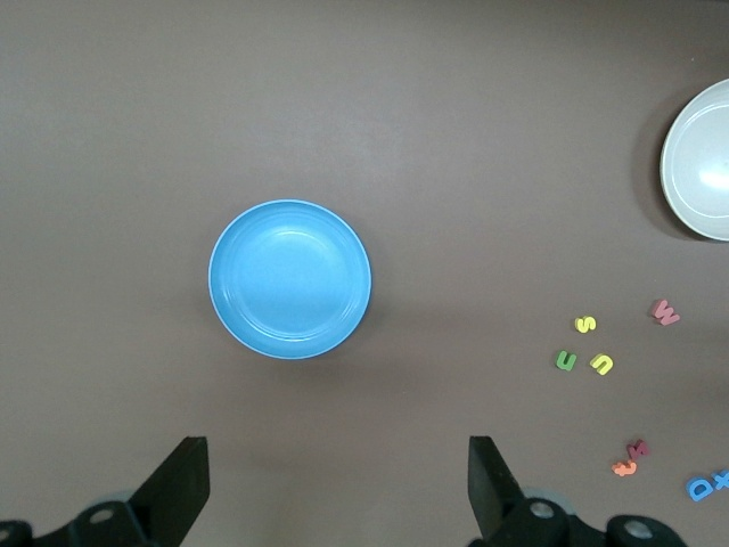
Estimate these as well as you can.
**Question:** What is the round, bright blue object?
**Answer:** It is a blue plate.

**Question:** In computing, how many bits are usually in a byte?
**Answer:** Eight bits

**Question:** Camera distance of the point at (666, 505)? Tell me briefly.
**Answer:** Estimated at 24.8 in.

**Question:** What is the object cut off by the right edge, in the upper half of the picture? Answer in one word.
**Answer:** Plate

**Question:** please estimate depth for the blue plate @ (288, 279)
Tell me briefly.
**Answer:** 22.0 in, roughly.

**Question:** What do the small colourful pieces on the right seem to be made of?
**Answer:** Plastic or foam

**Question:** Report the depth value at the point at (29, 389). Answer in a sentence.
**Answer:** It's 22.6 in away.

